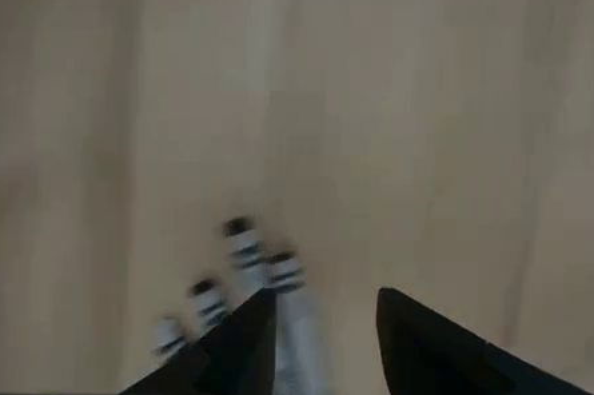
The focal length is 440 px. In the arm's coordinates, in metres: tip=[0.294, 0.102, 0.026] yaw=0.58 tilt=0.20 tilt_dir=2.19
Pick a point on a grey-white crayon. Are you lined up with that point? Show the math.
Grey-white crayon: pixel (295, 310)
Going straight down, the gripper lands at: (322, 265)
Error right in the picture ~ -0.009 m
Error up in the picture ~ -0.013 m
Picture right, in the arm's axes = (cos(yaw), sin(yaw)) = (cos(0.58), sin(0.58)) = (0.836, 0.548)
Picture up, in the arm's axes = (-sin(yaw), cos(yaw)) = (-0.548, 0.836)
Move = error right * picture right + error up * picture up = -0.009 * (0.836, 0.548) + (-0.013) * (-0.548, 0.836) = (0.000, -0.016) m
Target = tip + move = (0.294, 0.102) + (0.000, -0.016) = (0.294, 0.086) m
Length of the move = sqrt(0.000**2 + (-0.016)**2) = 0.016 m
Lined up (within 0.02 m)? 0.016 < 0.02, so yes
